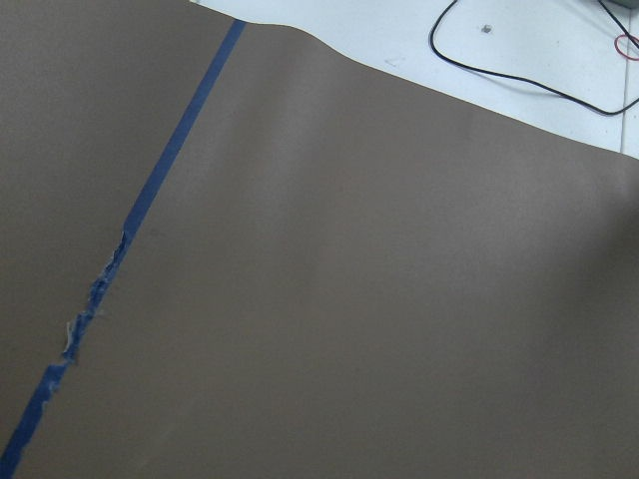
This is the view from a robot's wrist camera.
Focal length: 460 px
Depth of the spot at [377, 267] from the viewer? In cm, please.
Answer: Roughly 31.5 cm from the viewpoint.
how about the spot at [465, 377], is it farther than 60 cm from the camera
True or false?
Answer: false
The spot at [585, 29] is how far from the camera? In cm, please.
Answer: Looks like 58.7 cm.
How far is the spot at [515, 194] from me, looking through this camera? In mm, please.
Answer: 353 mm from the camera.
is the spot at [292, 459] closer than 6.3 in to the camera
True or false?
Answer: false
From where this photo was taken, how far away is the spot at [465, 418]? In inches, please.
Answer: The depth is 11.3 in.
